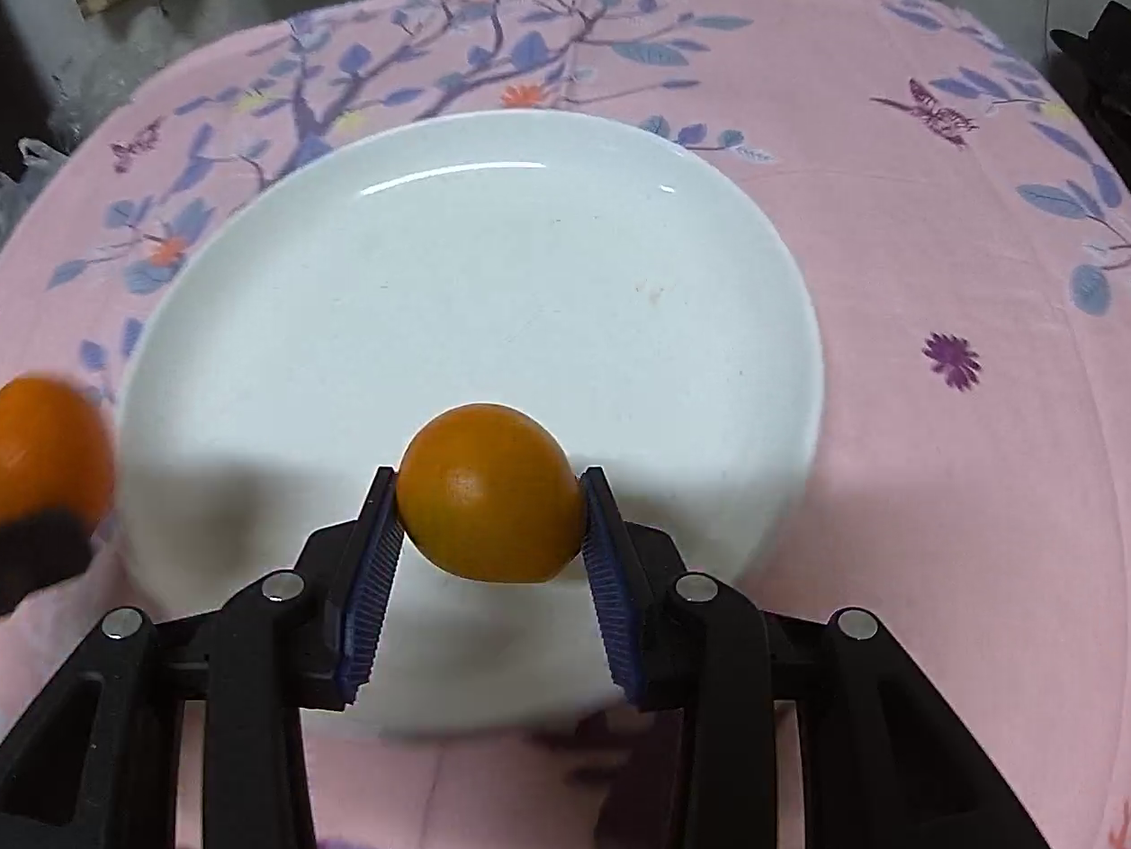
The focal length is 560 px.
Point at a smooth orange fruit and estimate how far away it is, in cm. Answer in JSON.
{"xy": [490, 508], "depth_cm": 9.5}
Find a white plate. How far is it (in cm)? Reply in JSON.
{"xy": [566, 268], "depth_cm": 21.6}
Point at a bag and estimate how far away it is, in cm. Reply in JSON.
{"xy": [36, 154], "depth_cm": 82.0}
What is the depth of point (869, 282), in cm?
18.7
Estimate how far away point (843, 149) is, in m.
0.23
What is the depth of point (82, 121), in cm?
103.5
